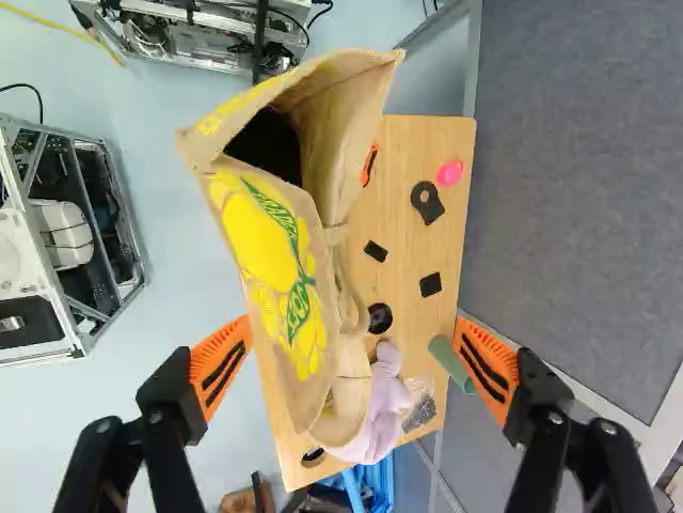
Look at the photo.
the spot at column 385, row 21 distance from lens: 1099 millimetres
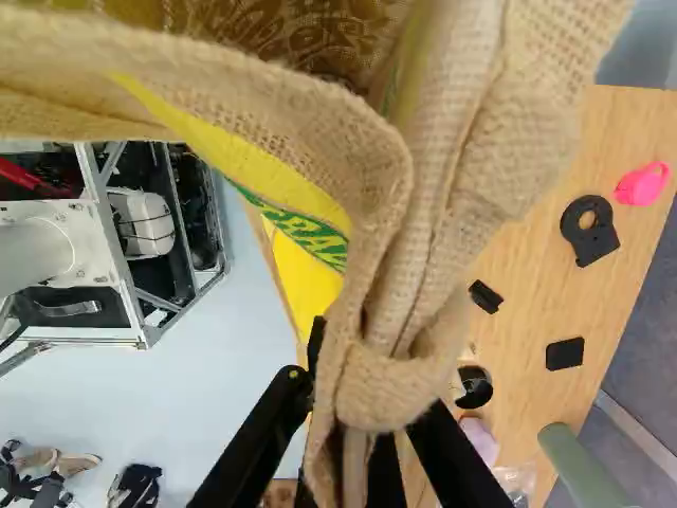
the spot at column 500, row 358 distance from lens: 463 millimetres
